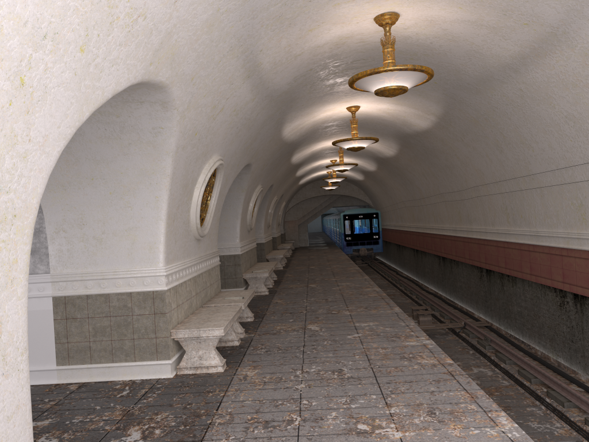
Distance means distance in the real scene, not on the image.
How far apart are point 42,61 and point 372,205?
2806 centimetres

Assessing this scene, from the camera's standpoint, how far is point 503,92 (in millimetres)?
7502

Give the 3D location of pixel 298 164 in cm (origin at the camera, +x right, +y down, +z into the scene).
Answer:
(13, -196, 1764)

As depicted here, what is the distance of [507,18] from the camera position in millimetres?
5656

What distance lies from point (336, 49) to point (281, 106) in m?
1.81

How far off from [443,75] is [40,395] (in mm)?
6988

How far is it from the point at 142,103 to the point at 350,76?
183 inches

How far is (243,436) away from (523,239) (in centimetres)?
733

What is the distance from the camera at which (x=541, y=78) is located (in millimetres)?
6465

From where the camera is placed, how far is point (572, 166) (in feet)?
23.7

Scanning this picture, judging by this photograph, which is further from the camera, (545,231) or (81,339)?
(545,231)

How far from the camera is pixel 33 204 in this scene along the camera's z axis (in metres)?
2.94

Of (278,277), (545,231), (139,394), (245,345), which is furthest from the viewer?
(278,277)

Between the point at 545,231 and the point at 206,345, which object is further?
the point at 545,231

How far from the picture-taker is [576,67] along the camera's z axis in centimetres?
576

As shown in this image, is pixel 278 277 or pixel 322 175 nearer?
pixel 278 277

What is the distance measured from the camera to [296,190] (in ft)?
91.2

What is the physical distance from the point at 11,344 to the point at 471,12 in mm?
5541

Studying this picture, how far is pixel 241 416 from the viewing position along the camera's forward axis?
14.4 feet

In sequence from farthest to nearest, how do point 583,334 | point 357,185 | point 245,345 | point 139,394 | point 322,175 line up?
point 357,185, point 322,175, point 583,334, point 245,345, point 139,394

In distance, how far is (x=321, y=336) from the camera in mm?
7170

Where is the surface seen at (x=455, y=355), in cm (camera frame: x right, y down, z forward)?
(313, 260, 989)

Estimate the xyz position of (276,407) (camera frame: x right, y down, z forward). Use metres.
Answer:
(-0.16, 1.66, 4.54)
